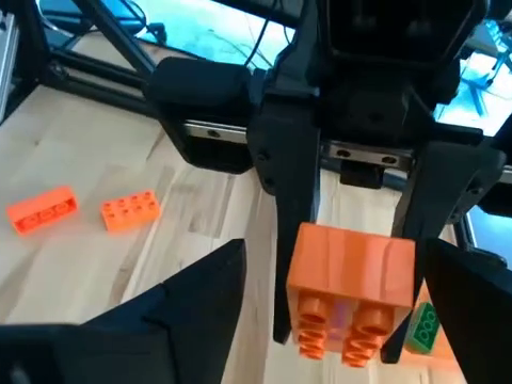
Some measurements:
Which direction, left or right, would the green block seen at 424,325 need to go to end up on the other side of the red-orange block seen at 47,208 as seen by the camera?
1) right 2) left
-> 2)
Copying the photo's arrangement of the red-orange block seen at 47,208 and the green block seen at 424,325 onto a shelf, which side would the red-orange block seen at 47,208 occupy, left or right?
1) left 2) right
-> 1)
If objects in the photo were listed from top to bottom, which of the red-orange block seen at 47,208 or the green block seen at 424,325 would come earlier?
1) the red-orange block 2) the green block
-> 1)
